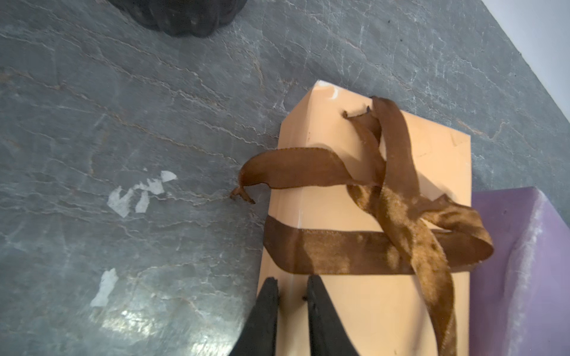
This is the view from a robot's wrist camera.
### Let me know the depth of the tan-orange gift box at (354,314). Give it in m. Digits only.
0.099

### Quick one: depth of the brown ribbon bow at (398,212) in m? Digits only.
0.104

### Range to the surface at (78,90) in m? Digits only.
0.119

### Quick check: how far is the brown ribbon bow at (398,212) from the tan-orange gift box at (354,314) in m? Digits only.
0.053

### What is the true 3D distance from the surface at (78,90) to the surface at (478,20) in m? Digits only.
0.457

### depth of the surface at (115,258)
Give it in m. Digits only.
0.119

